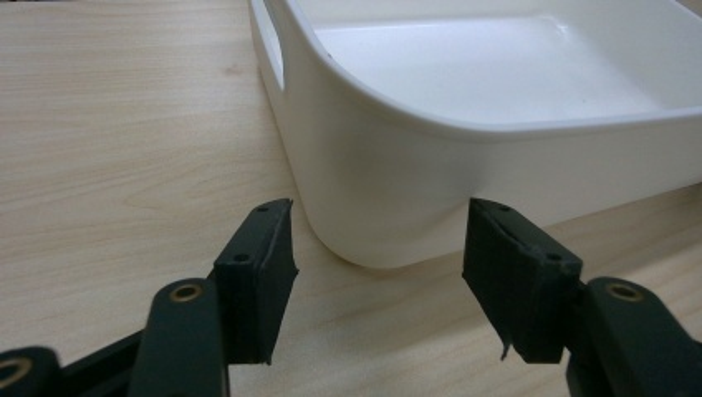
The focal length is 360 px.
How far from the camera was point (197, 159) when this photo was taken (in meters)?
0.178

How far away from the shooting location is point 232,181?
0.570 ft

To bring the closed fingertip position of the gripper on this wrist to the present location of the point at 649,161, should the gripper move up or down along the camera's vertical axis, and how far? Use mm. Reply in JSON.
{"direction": "up", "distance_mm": 21}

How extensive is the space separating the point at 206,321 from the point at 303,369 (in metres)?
0.085

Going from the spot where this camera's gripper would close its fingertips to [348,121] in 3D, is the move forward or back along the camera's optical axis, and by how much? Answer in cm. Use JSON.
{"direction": "back", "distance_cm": 3.5}

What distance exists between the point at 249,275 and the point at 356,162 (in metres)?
0.050

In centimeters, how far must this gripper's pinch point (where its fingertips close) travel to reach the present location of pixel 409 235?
1.2

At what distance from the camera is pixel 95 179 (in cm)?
16.3

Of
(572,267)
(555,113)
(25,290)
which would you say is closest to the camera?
(572,267)

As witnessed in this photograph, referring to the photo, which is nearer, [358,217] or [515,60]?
[358,217]

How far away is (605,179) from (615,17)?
8.48 inches

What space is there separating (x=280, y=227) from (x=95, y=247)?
105 millimetres

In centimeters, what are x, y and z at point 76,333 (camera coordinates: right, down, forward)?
(-9.8, 4.8, 12.8)

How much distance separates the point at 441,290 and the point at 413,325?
21 millimetres

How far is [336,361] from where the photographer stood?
13.6 cm

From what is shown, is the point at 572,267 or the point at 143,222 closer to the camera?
the point at 572,267

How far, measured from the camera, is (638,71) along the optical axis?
26.1cm

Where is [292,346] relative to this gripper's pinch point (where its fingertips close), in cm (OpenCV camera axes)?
(-3.2, 4.9, 2.3)

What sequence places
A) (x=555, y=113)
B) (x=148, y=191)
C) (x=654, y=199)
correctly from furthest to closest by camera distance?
1. (x=555, y=113)
2. (x=654, y=199)
3. (x=148, y=191)

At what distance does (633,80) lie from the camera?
0.263m

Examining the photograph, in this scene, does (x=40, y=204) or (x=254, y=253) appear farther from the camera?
(x=40, y=204)

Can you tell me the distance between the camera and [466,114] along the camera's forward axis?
0.227 m

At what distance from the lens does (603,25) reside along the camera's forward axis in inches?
10.96

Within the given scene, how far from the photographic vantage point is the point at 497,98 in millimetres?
242

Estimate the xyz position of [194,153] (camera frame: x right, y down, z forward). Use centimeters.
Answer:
(-7.8, -2.3, 17.9)

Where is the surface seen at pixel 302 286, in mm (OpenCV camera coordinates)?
(-20, 37, 150)
